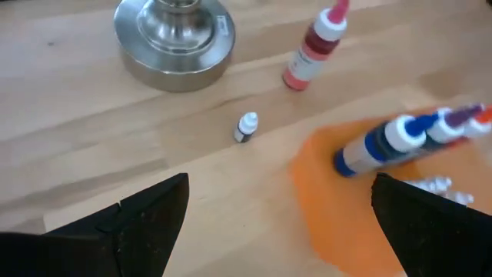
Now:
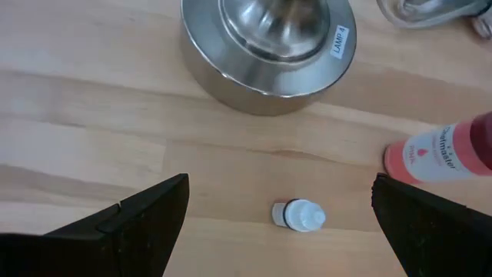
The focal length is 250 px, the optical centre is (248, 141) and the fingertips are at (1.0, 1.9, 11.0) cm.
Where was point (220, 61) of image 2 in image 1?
[159, 65]
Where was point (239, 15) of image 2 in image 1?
[157, 35]
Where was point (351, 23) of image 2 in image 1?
[224, 11]
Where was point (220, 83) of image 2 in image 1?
[165, 79]
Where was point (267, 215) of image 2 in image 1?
[231, 138]
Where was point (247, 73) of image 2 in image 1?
[177, 66]
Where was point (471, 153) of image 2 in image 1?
[311, 51]
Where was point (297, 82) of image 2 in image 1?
[210, 58]
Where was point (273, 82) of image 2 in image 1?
[196, 64]
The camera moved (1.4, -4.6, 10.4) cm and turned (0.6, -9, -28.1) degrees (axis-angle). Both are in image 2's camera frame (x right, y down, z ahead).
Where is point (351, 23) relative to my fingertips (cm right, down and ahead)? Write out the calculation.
Same point in image 1: (224, 11)
Lens distortion: small
With the camera's turn undone = (224, 11) rotated by (-0.6, 9, 28.1) degrees = (326, 26)
Parallax in x = 326 - 351 = -25 px
Pixels from centre = 326 - 248 = 78 px
Depth = (focal length * move right - pixels from centre * move ahead) / parallax = (250 * 1.4 - 78 * 10.4) / (-25) = (350 - 811.2) / (-25) = -461.2 / (-25) = 18.4 cm
Right of the camera ~ 7.7 cm
Down from the camera ~ -8.8 cm
From the fingertips = (right, down, depth) - fingertips = (7.7, -8.8, 18.4) - (1.0, 1.9, 11.0) = (6.7, -10.7, 7.4) cm
If I closed now, would that point be between the fingertips? no
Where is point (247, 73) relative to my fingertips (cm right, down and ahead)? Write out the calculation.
Same point in image 1: (177, 66)
Lens distortion: small, but the shift is too small to rely on once the turn is undone
Depth ~ 15.6 cm
Right of the camera = (x - centre x) * depth / focal length = (247 - 248) * 15.6 / 250 = -0.1 cm
Down from the camera = (y - centre y) * depth / focal length = (73 - 141) * 15.6 / 250 = -4.2 cm
From the fingertips = (right, down, depth) - fingertips = (-0.1, -4.2, 15.6) - (1.0, 1.9, 11.0) = (-1.1, -6.1, 4.6) cm
If I closed now, would that point be between the fingertips? no
